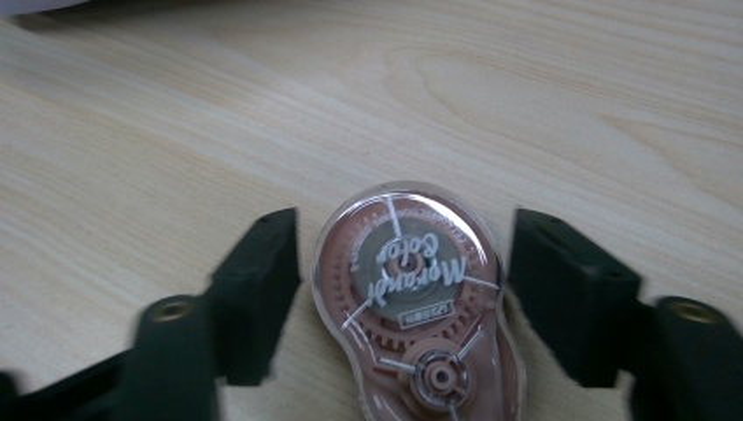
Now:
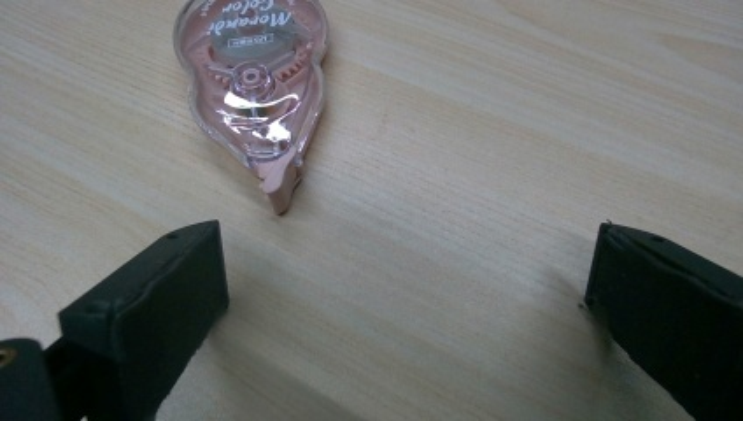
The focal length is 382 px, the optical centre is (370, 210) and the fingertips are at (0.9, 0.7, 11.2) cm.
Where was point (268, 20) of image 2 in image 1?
[440, 274]
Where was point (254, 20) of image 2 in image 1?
[422, 275]
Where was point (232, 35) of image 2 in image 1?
[399, 305]
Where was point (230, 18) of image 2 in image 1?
[390, 273]
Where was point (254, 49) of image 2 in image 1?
[429, 322]
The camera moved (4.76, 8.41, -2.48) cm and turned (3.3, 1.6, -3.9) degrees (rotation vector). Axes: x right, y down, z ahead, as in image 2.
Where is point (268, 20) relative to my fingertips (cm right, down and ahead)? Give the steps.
Same point in image 1: (440, 274)
Lens distortion: small
Without the rotation = (440, 274) rotated by (-3.3, -1.6, 3.9) degrees = (424, 301)
Shift in y = 301 - 20 = 281 px
Pixels from centre = 301 - 210 = 91 px
Depth = (focal length * move down - pixels from centre * move ahead) / shift = (382 * 8.41 - 91 * (-2.48)) / 281 = (3212.62 - (-225.68)) / 281 = 3438.3 / 281 = 12.2 cm
Right of the camera = (x - centre x) * depth / focal length = (268 - 370) * 12.2 / 382 = -3.3 cm
Down from the camera = (y - centre y) * depth / focal length = (20 - 210) * 12.2 / 382 = -6.1 cm
Offset = (right, down, depth) - fingertips = (-3.3, -6.1, 12.2) - (0.9, 0.7, 11.2) = (-4.2, -6.8, 1.0) cm
If I closed now, would that point be between the fingertips? no
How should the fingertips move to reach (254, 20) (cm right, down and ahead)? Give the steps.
Same point in image 1: (422, 275)
Lens distortion: small
Without the rotation = (422, 275) rotated by (-3.3, -1.6, 3.9) degrees = (406, 301)
Shift in y = 301 - 20 = 281 px
Pixels from centre = 301 - 210 = 91 px
Depth = (focal length * move down - pixels from centre * move ahead) / shift = (382 * 8.41 - 91 * (-2.48)) / 281 = (3212.62 - (-225.68)) / 281 = 3438.3 / 281 = 12.2 cm
Right of the camera = (x - centre x) * depth / focal length = (254 - 370) * 12.2 / 382 = -3.7 cm
Down from the camera = (y - centre y) * depth / focal length = (20 - 210) * 12.2 / 382 = -6.1 cm
Offset = (right, down, depth) - fingertips = (-3.7, -6.1, 12.2) - (0.9, 0.7, 11.2) = (-4.6, -6.8, 1.0) cm
If I closed now, would that point be between the fingertips? no
